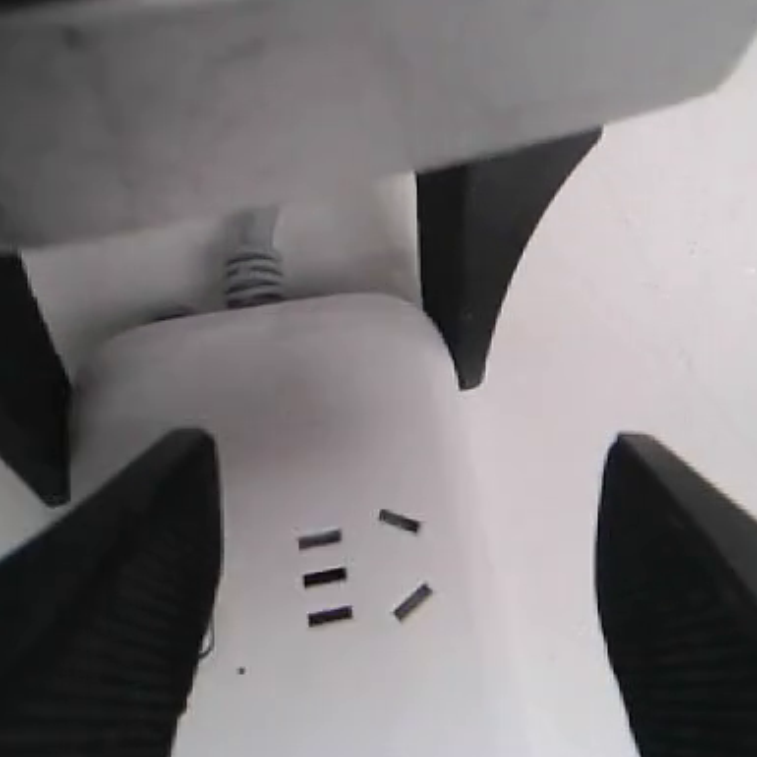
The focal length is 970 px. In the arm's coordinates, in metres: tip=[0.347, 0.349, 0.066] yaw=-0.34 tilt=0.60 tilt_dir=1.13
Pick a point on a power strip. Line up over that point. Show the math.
Power strip: pixel (345, 441)
Spot straight below the gripper: (380, 543)
Gap right in the image ~ -0.007 m
Gap up in the image ~ 0.017 m
Image right, in the arm's axes = (cos(yaw), sin(yaw)) = (cos(-0.34), sin(-0.34)) = (0.943, -0.333)
Image up, in the arm's axes = (-sin(yaw), cos(yaw)) = (0.333, 0.943)
Move = gap right * image right + gap up * image up = -0.007 * (0.943, -0.333) + 0.017 * (0.333, 0.943) = (-0.001, 0.018) m
New position = tip + move = (0.347, 0.349) + (-0.001, 0.018) = (0.346, 0.367) m
Distance to move = sqrt((-0.001)**2 + 0.018**2) = 0.018 m
Lined up before moving (within 0.02 m)? 0.018 < 0.02, so yes
